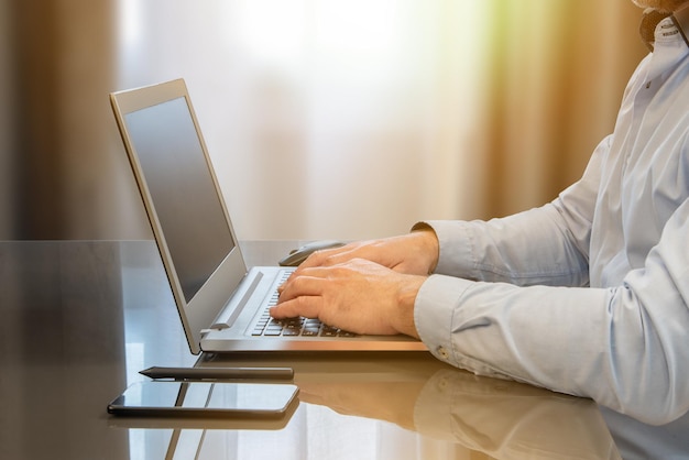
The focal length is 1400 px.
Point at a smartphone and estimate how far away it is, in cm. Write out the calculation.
Pixel: (205, 398)
Edges: (108, 405), (295, 398)
Apparent size = sqrt((295 - 108)^2 + (405 - 398)^2) = 187 px
Real size: about 15.4 cm
Distance from the camera = focal length * real size / apparent size = 1400 * 15.4 / 187 = 115.3 cm
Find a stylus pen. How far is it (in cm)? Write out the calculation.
Pixel: (218, 373)
Edges: (139, 372), (293, 373)
Apparent size = sqrt((293 - 139)^2 + (373 - 372)^2) = 154 px
Real size: about 13.3 cm
Distance from the camera = focal length * real size / apparent size = 1400 * 13.3 / 154 = 120.9 cm
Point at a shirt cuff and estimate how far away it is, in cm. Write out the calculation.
Pixel: (438, 314)
Edges: (436, 357), (441, 275)
Apparent size = sqrt((441 - 436)^2 + (357 - 275)^2) = 82 px
Real size: about 7.2 cm
Distance from the camera = focal length * real size / apparent size = 1400 * 7.2 / 82 = 122.9 cm
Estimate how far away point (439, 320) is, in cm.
123.6
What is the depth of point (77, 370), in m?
1.242
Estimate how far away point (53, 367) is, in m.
1.250
